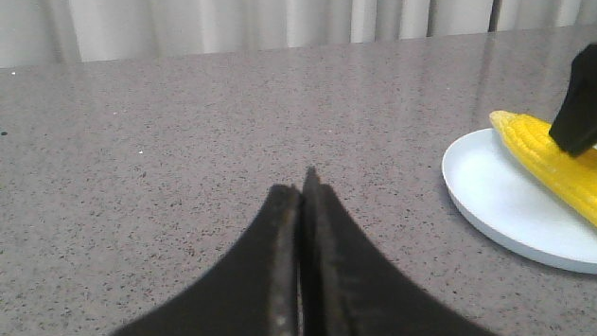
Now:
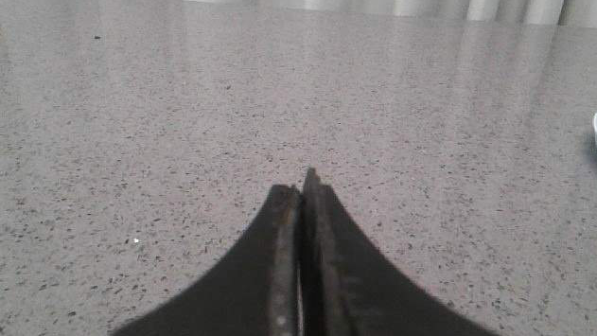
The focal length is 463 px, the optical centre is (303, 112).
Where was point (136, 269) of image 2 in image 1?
out of view
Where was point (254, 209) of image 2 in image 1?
hidden
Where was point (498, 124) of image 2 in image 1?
[376, 169]
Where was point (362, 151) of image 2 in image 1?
hidden
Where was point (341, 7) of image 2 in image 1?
[238, 45]
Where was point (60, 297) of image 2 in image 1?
out of view
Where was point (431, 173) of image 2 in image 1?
hidden
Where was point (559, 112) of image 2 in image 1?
[423, 144]
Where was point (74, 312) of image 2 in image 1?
out of view
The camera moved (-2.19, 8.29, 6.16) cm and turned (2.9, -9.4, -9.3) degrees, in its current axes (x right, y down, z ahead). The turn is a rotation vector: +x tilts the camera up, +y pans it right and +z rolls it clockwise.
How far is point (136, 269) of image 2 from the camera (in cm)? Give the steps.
Same point in image 1: out of view, so can't triangulate
Depth by eye ≈ 20.4 cm
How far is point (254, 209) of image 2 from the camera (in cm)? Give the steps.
Same point in image 1: hidden, so can't triangulate
Depth by eye ≈ 24.7 cm
